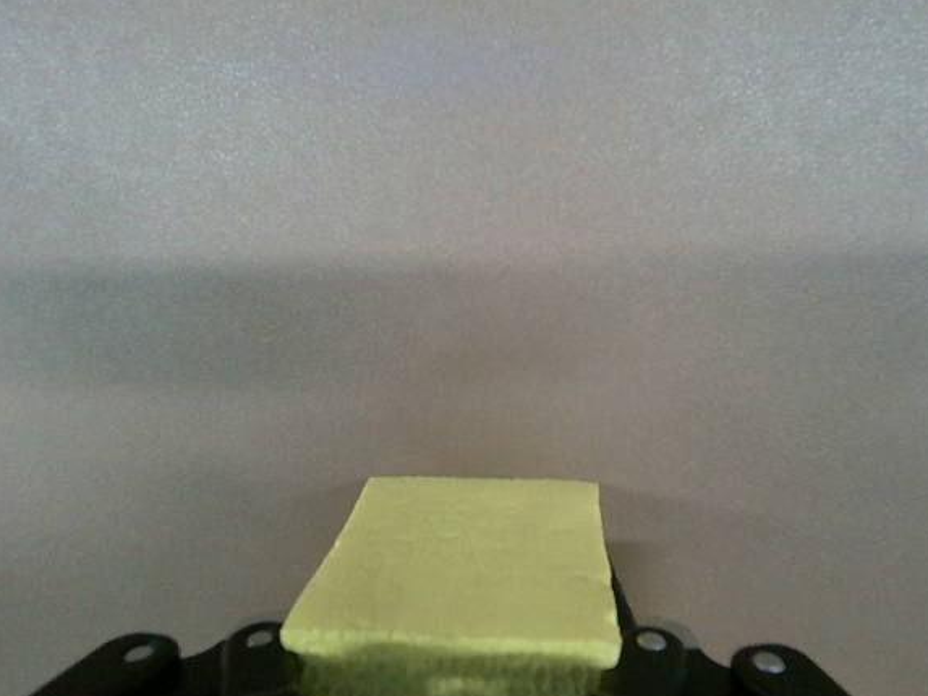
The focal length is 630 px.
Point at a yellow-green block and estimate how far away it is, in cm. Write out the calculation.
Pixel: (454, 620)
Edge pixels: (292, 611), (614, 611)
Size in pixels = 614 - 292 = 322 px
True size ~ 5.6 cm
Distance from the camera = focal length * true size / size in pixels = 630 * 5.6 / 322 = 11.0 cm
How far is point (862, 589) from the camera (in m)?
0.16
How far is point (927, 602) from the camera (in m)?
0.16
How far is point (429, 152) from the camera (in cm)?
14.1
